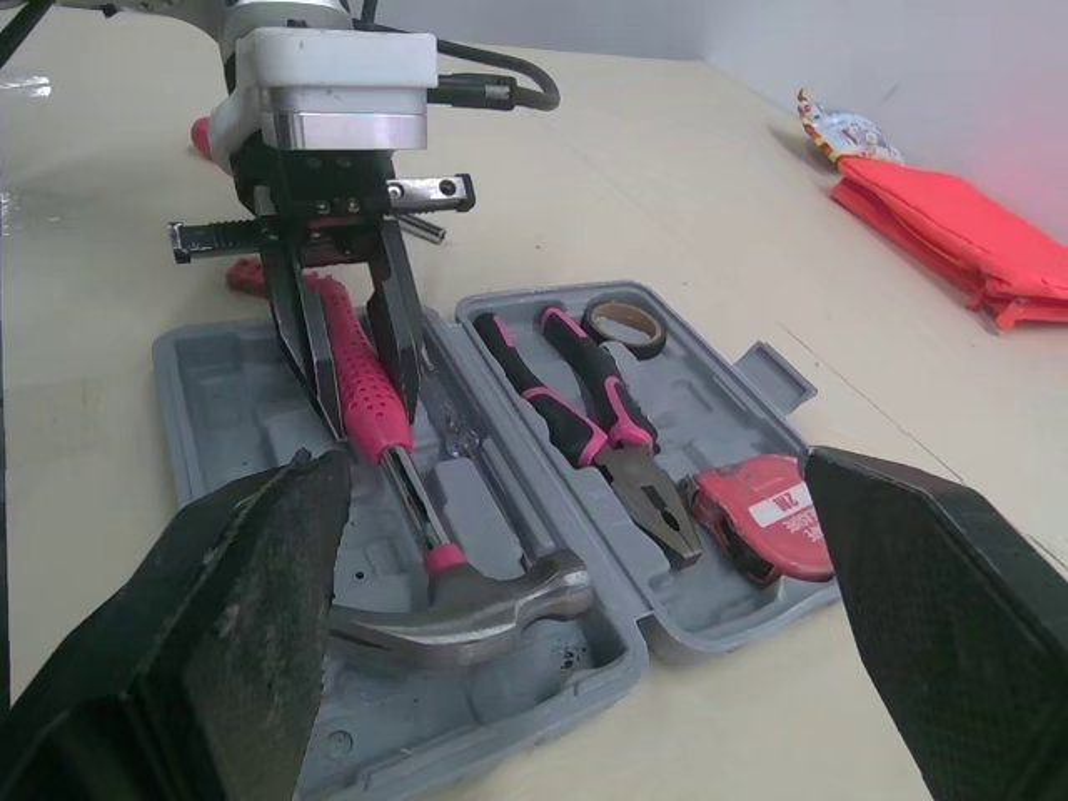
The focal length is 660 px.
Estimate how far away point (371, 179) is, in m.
0.221
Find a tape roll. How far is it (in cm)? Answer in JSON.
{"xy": [609, 321], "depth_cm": 34.2}
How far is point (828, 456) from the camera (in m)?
0.095
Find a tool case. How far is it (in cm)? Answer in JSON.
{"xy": [403, 733], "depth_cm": 17.6}
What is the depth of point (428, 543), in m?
0.207
